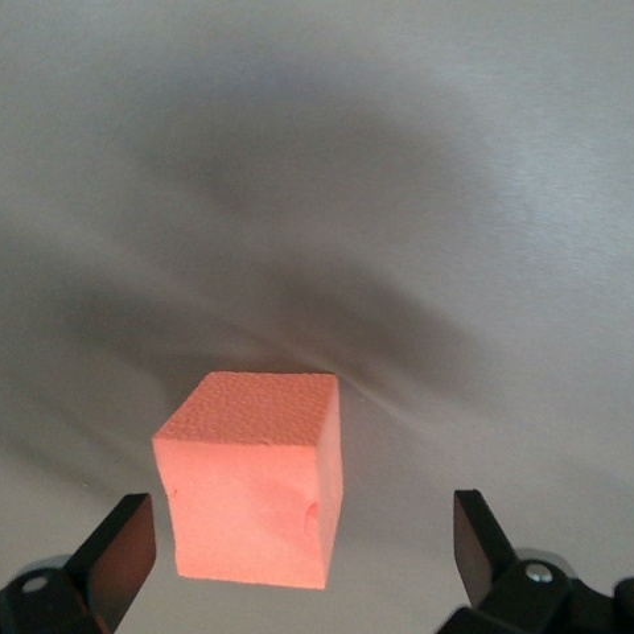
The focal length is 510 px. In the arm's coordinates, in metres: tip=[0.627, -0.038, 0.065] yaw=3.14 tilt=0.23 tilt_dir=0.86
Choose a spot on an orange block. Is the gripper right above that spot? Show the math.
Orange block: at (252, 478)
Where the gripper would land: (305, 504)
Gap right in the picture ≈ -0.017 m
Gap up in the picture ≈ 0.008 m
Picture right, in the arm's axes = (cos(yaw), sin(yaw)) = (cos(3.14), sin(3.14)) = (-1.000, 0.002)
Picture up, in the arm's axes = (-sin(yaw), cos(yaw)) = (-0.002, -1.000)
Move = gap right * picture right + gap up * picture up = -0.017 * (-1.000, 0.002) + 0.008 * (-0.002, -1.000) = (0.017, -0.008) m
Goal = tip + move = (0.627, -0.038) + (0.017, -0.008) = (0.644, -0.046) m
Distance to move = sqrt(0.017^2 + (-0.008)^2) = 0.019 m
Lined up (within 0.02 m)? 0.019 < 0.02, so yes
